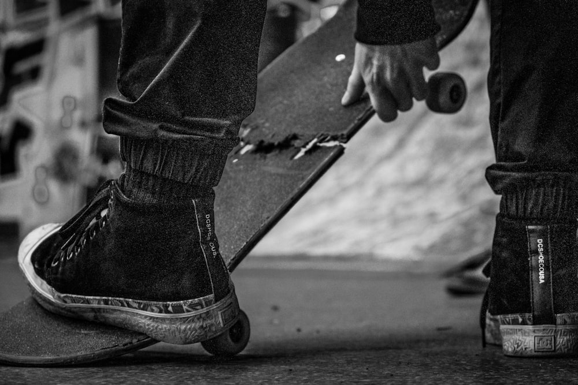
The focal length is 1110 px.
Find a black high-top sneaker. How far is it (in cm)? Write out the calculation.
Pixel: (134, 267)
Opposite edges: (19, 248), (233, 286)
Size in the image = √((233 - 19)² + (286 - 248)²) = 217 px
True size ≈ 27.5 cm
Distance = focal length · true size / size in the image = 1110 · 27.5 / 217 = 140.7 cm
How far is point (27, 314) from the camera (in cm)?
148.5
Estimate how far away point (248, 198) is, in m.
1.653
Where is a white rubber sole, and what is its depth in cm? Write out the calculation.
Pixel: (132, 310)
Opposite edges: (21, 270), (224, 331)
Size in the image = √((224 - 21)² + (331 - 270)²) = 212 px
True size ≈ 27.0 cm
Distance = focal length · true size / size in the image = 1110 · 27.0 / 212 = 141.4 cm
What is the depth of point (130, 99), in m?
1.383
